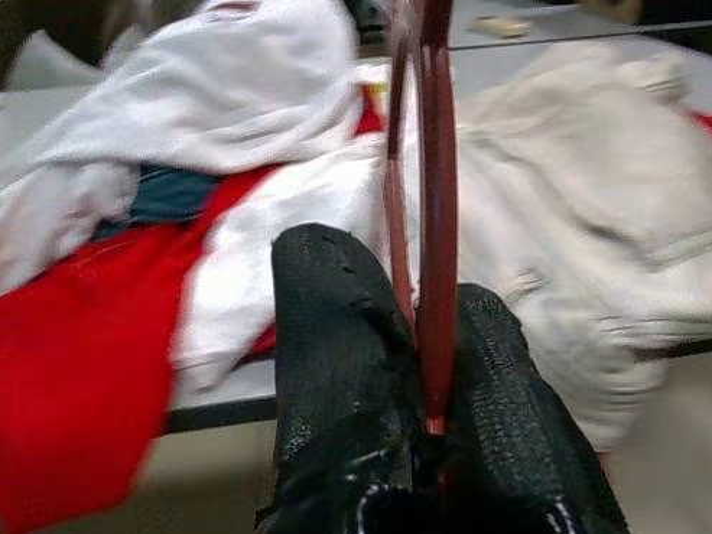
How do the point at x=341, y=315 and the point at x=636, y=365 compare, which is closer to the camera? The point at x=341, y=315
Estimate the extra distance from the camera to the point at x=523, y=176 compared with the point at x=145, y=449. Approx. 3.0 inches
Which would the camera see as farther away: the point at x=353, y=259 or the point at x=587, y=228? The point at x=587, y=228
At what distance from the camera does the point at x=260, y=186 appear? Approx. 14.3 inches
